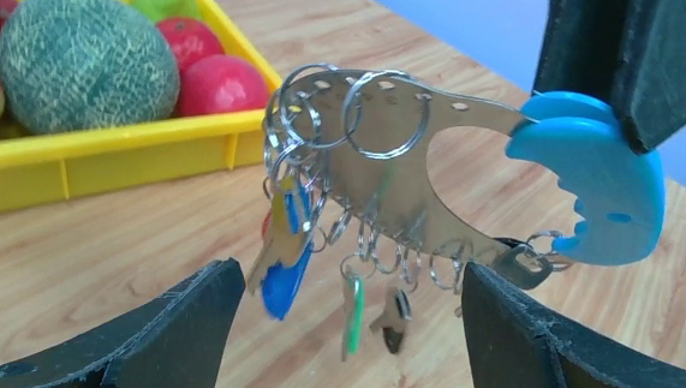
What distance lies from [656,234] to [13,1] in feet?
1.444

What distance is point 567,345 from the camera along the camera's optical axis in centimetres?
8.6

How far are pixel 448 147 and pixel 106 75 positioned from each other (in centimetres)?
35.3

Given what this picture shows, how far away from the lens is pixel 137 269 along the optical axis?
1.141 ft

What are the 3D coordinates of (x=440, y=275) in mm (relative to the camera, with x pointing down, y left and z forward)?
(66, -78, 414)

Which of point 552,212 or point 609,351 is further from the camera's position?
point 552,212

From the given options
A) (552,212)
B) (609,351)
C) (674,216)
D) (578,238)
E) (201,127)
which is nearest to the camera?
(609,351)

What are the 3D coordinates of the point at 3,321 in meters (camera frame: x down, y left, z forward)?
(0.074, 0.197, 0.298)

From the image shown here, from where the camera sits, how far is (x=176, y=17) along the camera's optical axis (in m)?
0.471

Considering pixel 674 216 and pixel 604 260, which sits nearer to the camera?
pixel 604 260

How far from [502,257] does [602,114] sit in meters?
0.105

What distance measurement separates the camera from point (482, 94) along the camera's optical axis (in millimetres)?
687

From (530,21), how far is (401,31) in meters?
0.185

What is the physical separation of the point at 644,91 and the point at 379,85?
0.061 m

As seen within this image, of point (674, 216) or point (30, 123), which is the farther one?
point (674, 216)

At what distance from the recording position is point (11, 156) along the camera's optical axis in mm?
313

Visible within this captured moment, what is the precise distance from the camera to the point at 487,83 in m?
0.716

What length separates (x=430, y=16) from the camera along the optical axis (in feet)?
2.772

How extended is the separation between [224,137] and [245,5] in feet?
1.184

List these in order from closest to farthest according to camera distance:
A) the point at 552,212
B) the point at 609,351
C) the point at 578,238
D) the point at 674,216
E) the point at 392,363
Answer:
the point at 609,351 → the point at 578,238 → the point at 392,363 → the point at 552,212 → the point at 674,216

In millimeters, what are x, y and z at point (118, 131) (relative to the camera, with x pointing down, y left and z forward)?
(-41, 150, 348)

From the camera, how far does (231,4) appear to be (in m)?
0.689

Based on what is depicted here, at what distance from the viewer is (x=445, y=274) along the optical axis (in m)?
0.417
